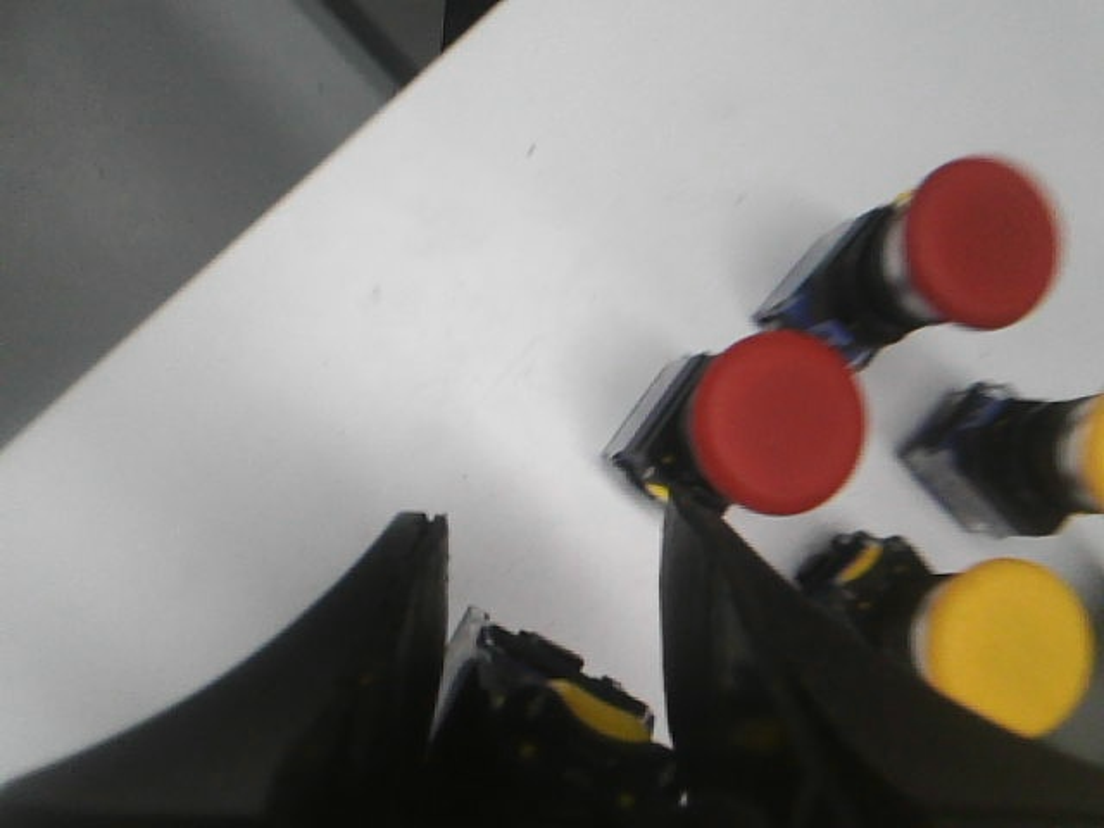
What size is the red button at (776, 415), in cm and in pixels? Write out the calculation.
Real size ≈ 3.7 cm
Edge pixels: (776, 332), (776, 513)
Apparent size = 513 - 332 = 181 px
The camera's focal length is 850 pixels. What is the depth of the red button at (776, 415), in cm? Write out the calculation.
Distance = focal length · real size / apparent size = 850 · 3.7 / 181 = 17.4 cm
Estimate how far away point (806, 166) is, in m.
0.264
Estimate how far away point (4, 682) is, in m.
0.212
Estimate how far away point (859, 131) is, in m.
0.268
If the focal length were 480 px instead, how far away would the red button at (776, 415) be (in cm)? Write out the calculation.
Distance = focal length · real size / apparent size = 480 · 3.7 / 181 = 9.8 cm
